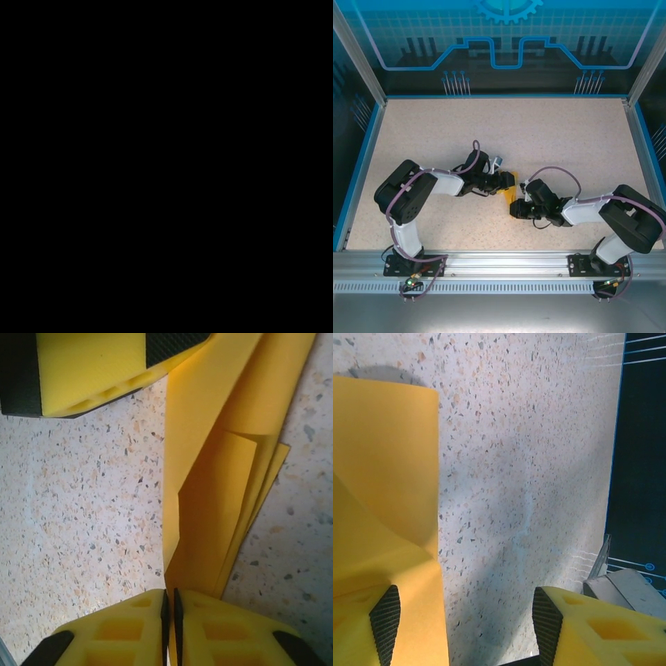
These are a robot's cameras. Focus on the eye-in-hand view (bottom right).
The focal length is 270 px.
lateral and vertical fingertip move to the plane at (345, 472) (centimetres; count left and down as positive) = [3.6, -4.4]
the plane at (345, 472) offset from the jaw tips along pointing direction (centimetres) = 0.7
